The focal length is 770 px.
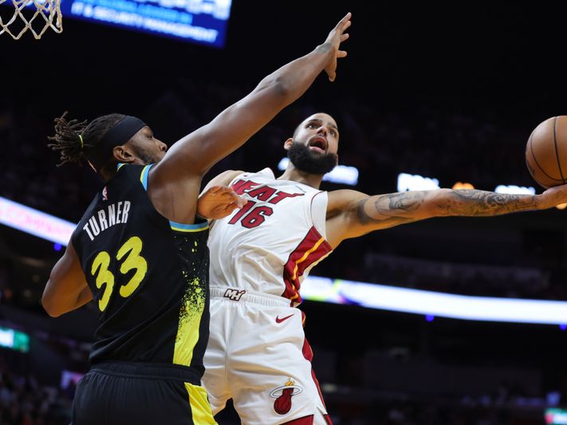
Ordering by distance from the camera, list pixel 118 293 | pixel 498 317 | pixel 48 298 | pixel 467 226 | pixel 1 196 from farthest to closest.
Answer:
pixel 467 226
pixel 498 317
pixel 1 196
pixel 48 298
pixel 118 293

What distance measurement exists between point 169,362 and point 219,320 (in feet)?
3.72

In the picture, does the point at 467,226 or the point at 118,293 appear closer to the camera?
the point at 118,293

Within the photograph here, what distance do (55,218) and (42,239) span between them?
50 centimetres

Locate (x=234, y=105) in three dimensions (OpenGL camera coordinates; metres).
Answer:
(-0.18, 0.38, -2.78)

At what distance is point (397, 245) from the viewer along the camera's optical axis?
21.2 meters

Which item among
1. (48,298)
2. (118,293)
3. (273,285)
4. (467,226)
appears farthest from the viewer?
(467,226)

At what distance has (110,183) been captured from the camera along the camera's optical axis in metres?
2.90

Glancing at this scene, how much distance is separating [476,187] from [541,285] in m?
3.64

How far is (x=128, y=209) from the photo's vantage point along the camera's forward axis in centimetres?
279

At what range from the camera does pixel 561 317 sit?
17793 mm

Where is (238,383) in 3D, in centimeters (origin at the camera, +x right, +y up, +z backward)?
(-22, -83, -375)

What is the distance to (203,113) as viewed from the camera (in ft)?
61.1

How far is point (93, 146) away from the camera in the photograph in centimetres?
300

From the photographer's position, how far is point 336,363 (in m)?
20.1

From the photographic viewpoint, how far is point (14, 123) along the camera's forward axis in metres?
17.3

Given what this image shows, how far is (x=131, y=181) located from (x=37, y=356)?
14.5 meters

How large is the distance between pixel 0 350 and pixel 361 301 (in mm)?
7571

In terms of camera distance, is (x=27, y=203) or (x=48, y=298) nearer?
(x=48, y=298)

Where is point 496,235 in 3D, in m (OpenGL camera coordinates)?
(5.98, -0.65, -21.60)

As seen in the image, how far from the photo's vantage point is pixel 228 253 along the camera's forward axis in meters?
3.97

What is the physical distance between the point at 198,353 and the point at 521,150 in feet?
57.8

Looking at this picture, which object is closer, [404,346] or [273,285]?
[273,285]
